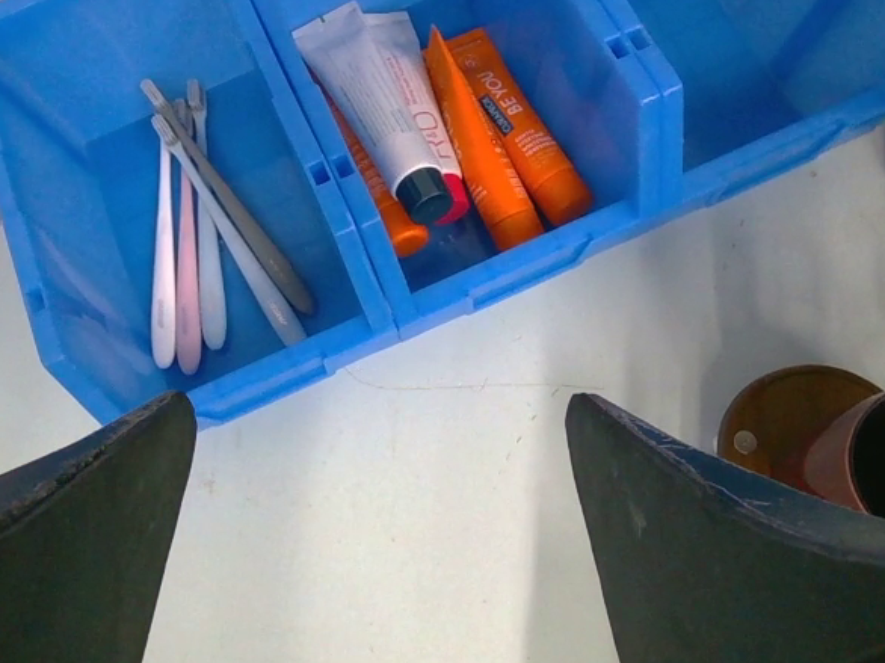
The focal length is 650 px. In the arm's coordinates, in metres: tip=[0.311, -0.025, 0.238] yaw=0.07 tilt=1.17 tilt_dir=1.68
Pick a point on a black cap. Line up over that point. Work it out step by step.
Black cap: at (422, 194)
Going straight down, the gripper lands at: (416, 482)
Gap right in the picture ~ 0.007 m
Gap up in the picture ~ 0.146 m
Picture right, in the arm's axes = (cos(yaw), sin(yaw)) = (cos(0.07), sin(0.07)) = (0.998, 0.070)
Picture up, in the arm's axes = (-sin(yaw), cos(yaw)) = (-0.070, 0.998)
Move = gap right * picture right + gap up * picture up = 0.007 * (0.998, 0.070) + 0.146 * (-0.070, 0.998) = (-0.003, 0.146) m
New position = tip + move = (0.311, -0.025) + (-0.003, 0.146) = (0.308, 0.121) m
Distance to move = sqrt((-0.003)**2 + 0.146**2) = 0.146 m
Lined up to begin with (within 0.02 m)? 0.146 >= 0.02, so no
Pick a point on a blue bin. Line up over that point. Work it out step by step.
Blue bin: at (703, 71)
Going straight down, the gripper lands at: (416, 482)
Gap right in the picture ~ 0.192 m
Gap up in the picture ~ 0.259 m
Picture right, in the arm's axes = (cos(yaw), sin(yaw)) = (cos(0.07), sin(0.07)) = (0.998, 0.070)
Picture up, in the arm's axes = (-sin(yaw), cos(yaw)) = (-0.070, 0.998)
Move = gap right * picture right + gap up * picture up = 0.192 * (0.998, 0.070) + 0.259 * (-0.070, 0.998) = (0.173, 0.272) m
New position = tip + move = (0.311, -0.025) + (0.173, 0.272) = (0.484, 0.247) m
Distance to move = sqrt(0.173**2 + 0.272**2) = 0.322 m
Lined up to begin with (within 0.02 m)? 0.322 >= 0.02, so no
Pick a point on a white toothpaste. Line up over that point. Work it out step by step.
White toothpaste: at (339, 49)
Going straight down, the gripper lands at: (416, 482)
Gap right in the picture ~ -0.043 m
Gap up in the picture ~ 0.264 m
Picture right, in the arm's axes = (cos(yaw), sin(yaw)) = (cos(0.07), sin(0.07)) = (0.998, 0.070)
Picture up, in the arm's axes = (-sin(yaw), cos(yaw)) = (-0.070, 0.998)
Move = gap right * picture right + gap up * picture up = -0.043 * (0.998, 0.070) + 0.264 * (-0.070, 0.998) = (-0.061, 0.260) m
New position = tip + move = (0.311, -0.025) + (-0.061, 0.260) = (0.250, 0.235) m
Distance to move = sqrt((-0.061)**2 + 0.260**2) = 0.267 m
Lined up to begin with (within 0.02 m)? 0.267 >= 0.02, so no
